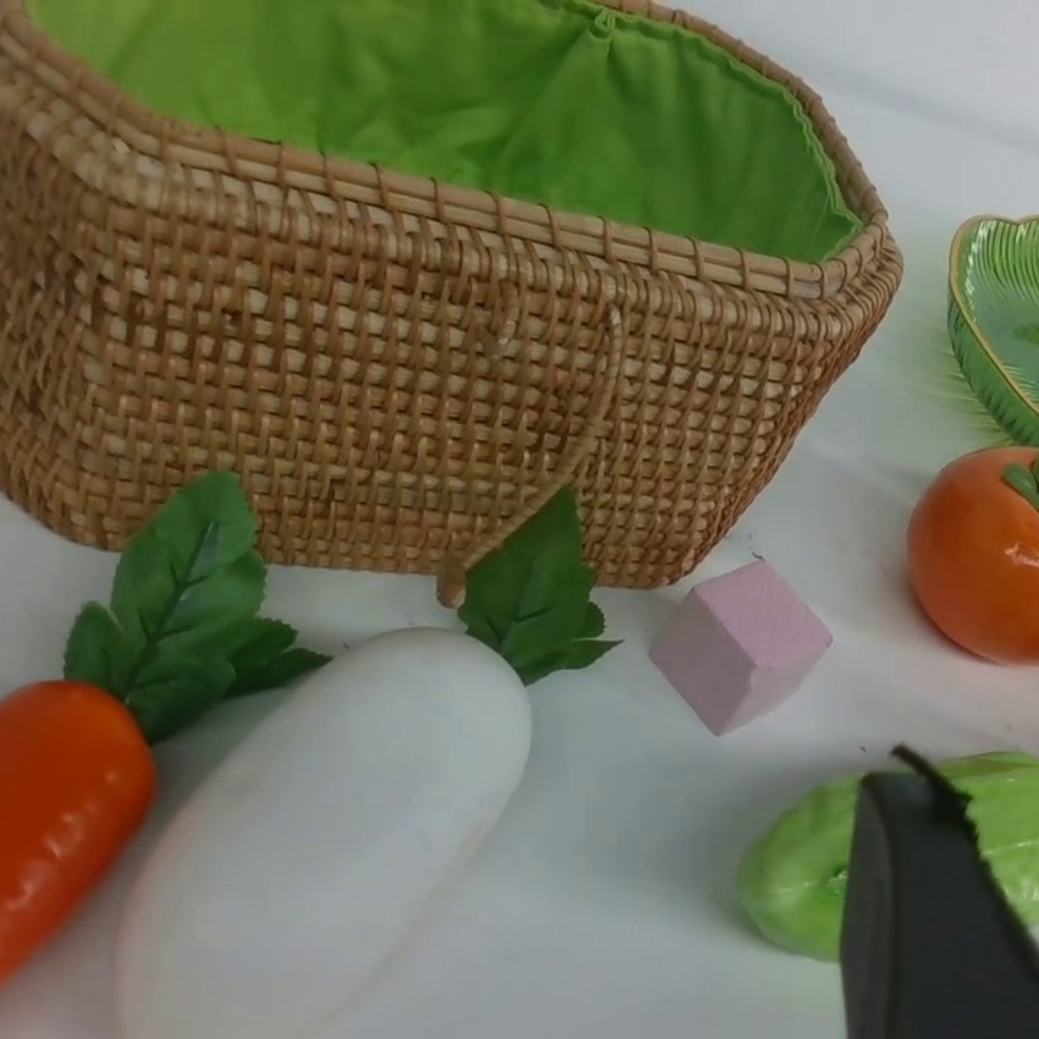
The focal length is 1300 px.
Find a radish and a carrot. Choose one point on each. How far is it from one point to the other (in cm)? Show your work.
Radish: at (325, 834), depth ~ 27.3 cm
Carrot: at (31, 810), depth ~ 26.3 cm
Offset across the image ~ 5.8 cm
Depth offset = 27.3 - 26.3 = 1.0 cm
Straight-line distance = sqrt(offset across the image**2 + depth offset**2) = sqrt(5.8**2 + 1.0**2) = 5.9 cm
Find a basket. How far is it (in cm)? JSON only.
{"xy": [364, 334], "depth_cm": 32.4}
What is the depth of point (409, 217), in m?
0.308
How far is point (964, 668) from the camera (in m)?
0.462
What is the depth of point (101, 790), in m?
0.274
